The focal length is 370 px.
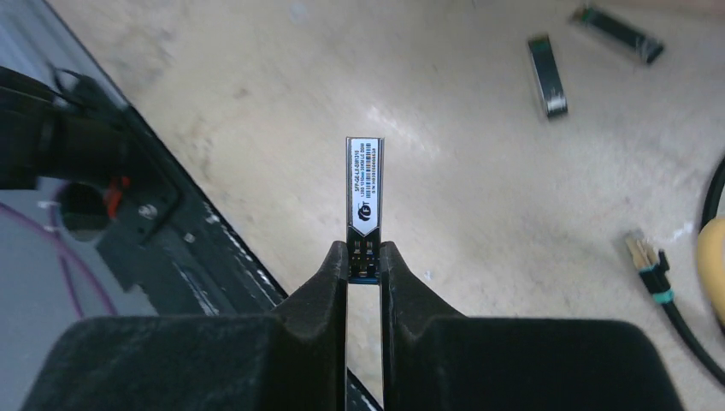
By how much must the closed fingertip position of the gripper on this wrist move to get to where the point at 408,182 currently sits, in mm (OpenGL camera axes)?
(31, 47, -135)

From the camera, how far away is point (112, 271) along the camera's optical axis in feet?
1.214

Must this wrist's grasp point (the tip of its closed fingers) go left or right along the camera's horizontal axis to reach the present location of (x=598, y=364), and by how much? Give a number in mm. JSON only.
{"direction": "right", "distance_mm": 22}

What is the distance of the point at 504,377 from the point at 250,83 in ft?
1.158

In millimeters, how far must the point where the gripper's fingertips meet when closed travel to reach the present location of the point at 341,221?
154

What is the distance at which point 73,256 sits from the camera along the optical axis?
39.0cm

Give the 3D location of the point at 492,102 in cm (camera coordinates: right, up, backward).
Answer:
(8.9, 7.8, -26.6)

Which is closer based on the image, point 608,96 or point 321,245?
point 608,96

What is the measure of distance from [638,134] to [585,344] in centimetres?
26.0

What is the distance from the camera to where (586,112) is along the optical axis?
0.806 ft

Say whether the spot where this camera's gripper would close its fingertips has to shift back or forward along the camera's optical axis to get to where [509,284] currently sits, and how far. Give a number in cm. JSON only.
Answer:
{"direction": "forward", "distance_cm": 10.7}

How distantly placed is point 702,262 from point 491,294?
122mm

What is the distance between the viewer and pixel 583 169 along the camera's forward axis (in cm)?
24.4

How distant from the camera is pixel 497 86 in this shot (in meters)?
0.265

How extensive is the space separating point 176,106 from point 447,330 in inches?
15.84

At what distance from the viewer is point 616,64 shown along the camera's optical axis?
0.791 ft

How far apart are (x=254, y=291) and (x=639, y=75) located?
1.068 feet

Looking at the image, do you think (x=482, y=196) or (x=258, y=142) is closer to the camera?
(x=482, y=196)

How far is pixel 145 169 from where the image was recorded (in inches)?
14.20

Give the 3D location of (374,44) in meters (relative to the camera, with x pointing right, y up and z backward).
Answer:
(0.004, 0.134, -0.298)

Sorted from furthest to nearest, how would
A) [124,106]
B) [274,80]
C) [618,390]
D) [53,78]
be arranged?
[53,78] → [124,106] → [274,80] → [618,390]

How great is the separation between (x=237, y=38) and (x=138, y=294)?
26.2 centimetres

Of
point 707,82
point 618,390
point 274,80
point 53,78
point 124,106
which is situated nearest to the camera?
point 618,390

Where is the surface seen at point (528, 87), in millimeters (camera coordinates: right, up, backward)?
(112, 86, -258)

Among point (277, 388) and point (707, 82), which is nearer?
point (277, 388)

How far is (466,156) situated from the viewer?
0.885 feet

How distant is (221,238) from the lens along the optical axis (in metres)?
0.335
